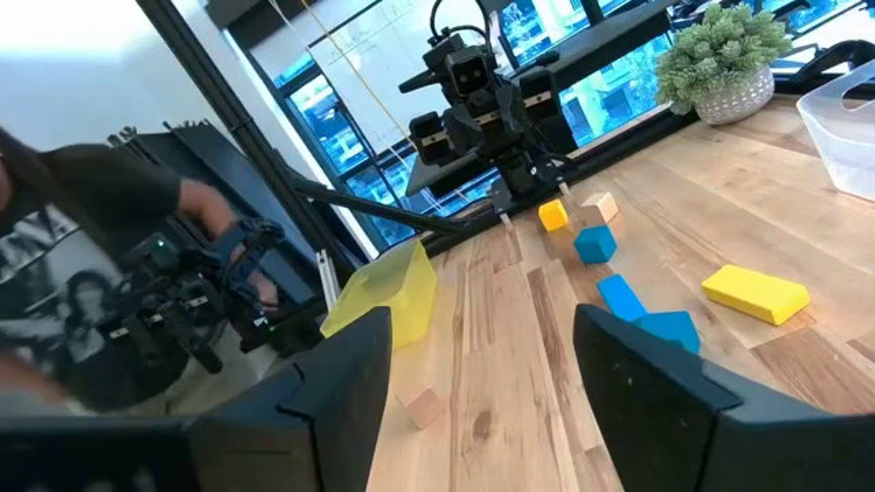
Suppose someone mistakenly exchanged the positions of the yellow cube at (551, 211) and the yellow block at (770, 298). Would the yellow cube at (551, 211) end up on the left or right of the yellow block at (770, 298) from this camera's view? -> Right
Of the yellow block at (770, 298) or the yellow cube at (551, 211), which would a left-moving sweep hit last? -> The yellow cube
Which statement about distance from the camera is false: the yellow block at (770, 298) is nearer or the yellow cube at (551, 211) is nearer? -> The yellow cube is nearer
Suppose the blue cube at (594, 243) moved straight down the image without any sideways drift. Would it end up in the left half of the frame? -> No
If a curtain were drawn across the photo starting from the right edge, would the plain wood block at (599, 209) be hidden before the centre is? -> Yes
